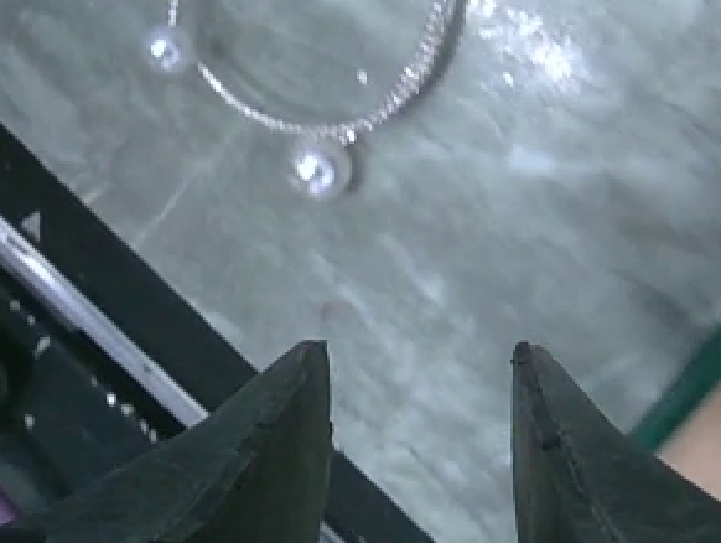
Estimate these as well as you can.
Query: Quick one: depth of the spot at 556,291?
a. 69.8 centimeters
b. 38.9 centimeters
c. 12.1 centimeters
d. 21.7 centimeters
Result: d. 21.7 centimeters
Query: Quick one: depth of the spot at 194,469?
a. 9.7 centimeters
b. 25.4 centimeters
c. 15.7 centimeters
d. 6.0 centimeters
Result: a. 9.7 centimeters
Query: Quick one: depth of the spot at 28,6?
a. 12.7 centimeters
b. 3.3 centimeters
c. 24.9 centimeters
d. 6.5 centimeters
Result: c. 24.9 centimeters
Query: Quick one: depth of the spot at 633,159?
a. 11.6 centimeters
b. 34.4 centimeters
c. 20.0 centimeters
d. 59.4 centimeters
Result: c. 20.0 centimeters
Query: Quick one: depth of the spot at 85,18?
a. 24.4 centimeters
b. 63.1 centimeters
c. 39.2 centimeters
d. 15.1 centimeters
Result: a. 24.4 centimeters
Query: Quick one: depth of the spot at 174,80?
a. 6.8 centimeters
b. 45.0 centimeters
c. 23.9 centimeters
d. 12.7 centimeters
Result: c. 23.9 centimeters
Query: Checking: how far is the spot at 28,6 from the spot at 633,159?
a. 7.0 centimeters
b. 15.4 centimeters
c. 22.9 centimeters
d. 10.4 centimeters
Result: b. 15.4 centimeters
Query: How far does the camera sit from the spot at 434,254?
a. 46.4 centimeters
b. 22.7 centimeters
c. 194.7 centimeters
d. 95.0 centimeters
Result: b. 22.7 centimeters
